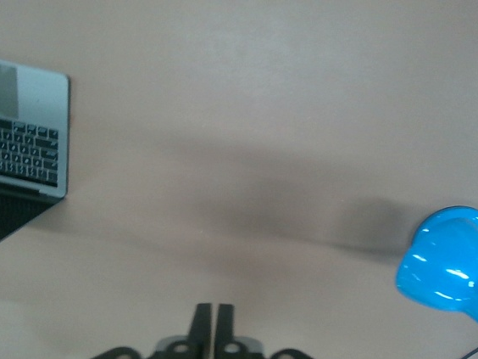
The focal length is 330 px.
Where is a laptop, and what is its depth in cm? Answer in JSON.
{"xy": [16, 103], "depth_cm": 53.9}
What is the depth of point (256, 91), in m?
0.521
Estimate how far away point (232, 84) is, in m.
0.520
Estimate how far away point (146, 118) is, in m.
0.544
